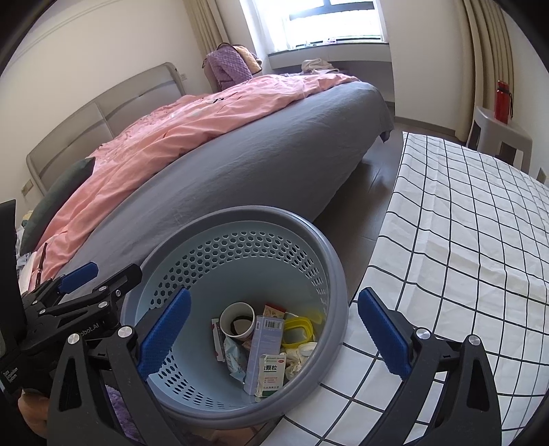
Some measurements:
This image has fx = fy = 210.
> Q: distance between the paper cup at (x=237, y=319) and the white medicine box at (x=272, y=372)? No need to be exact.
14 cm
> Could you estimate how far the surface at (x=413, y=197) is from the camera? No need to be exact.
Depth: 23 cm.
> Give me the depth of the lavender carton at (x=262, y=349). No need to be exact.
That's 32 cm.
